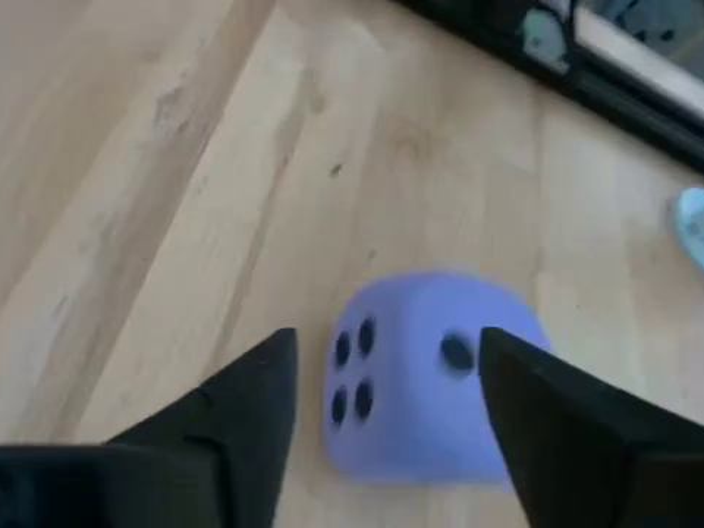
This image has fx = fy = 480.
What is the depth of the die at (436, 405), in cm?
17.4
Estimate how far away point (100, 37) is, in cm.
26.6
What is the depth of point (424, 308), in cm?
17.4
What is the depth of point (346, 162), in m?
0.302
